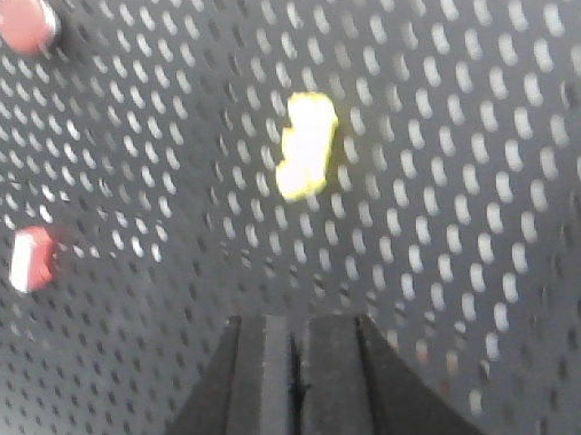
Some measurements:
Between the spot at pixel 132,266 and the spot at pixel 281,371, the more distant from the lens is the spot at pixel 132,266.
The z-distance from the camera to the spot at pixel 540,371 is 27.9 cm.
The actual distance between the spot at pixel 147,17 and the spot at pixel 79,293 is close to 19.5 cm.
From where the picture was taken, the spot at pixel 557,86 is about 25.9 cm away.
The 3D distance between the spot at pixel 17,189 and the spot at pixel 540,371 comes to 35.9 cm.
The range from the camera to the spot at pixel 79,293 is 40.4 cm.
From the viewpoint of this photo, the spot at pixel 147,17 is 34.5 cm away.
